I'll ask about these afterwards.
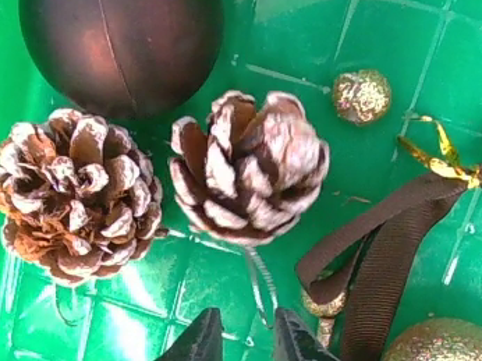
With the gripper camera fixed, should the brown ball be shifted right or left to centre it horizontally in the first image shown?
Right.

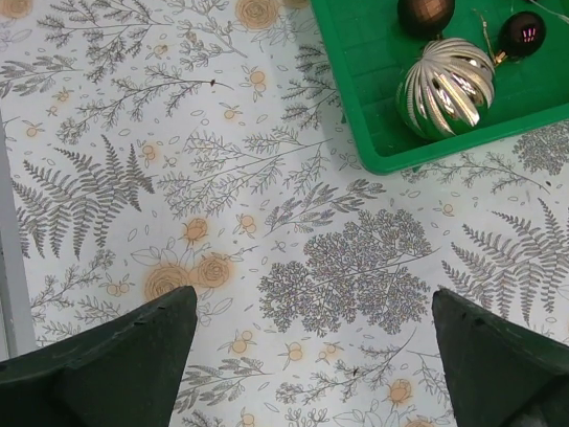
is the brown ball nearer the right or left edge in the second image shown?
Right.

